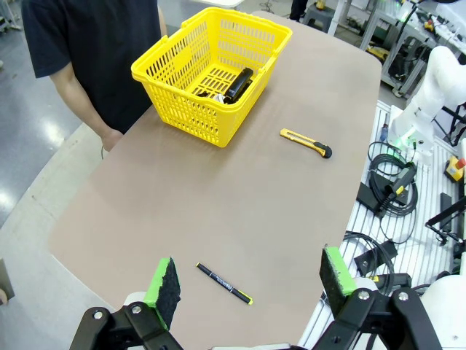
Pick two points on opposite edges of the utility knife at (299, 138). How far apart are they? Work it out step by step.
Actual size ≈ 14.6 cm
Endpoints: (281, 129), (331, 155)
Apparent size = √((331 − 281)² + (155 − 129)²) = 56 px
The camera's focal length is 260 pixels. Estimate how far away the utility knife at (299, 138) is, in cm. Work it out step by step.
Distance from the camera = focal length × actual size ÷ apparent size = 260 × 14.6 ÷ 56 = 67.8 cm
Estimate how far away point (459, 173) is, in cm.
76.5
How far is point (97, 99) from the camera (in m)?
0.680
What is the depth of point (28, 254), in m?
1.267
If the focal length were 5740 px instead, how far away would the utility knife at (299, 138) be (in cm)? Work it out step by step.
Distance from the camera = focal length × actual size ÷ apparent size = 5740 × 14.6 ÷ 56 = 1496.5 cm
